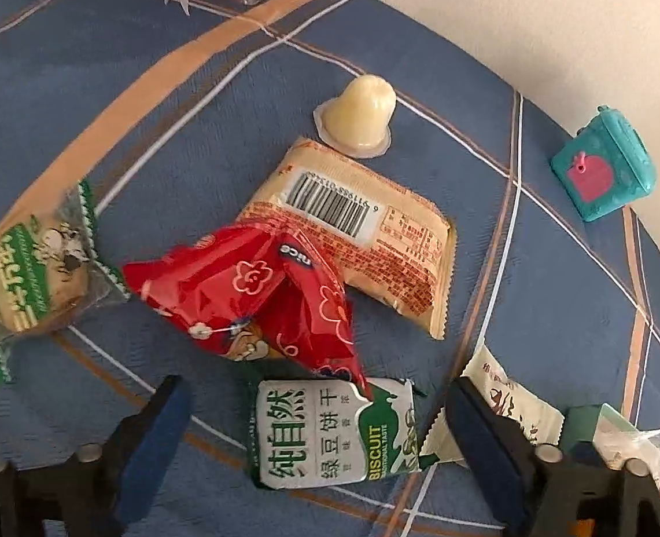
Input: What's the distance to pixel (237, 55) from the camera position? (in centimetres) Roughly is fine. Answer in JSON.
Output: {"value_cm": 20}
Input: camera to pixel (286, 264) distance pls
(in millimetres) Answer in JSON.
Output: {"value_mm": 105}
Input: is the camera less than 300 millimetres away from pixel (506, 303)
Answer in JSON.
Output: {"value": true}
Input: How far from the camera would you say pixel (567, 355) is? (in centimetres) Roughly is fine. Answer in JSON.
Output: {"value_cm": 20}
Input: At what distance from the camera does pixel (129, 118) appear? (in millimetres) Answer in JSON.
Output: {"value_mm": 158}
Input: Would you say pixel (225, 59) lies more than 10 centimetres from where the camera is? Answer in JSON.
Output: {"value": true}
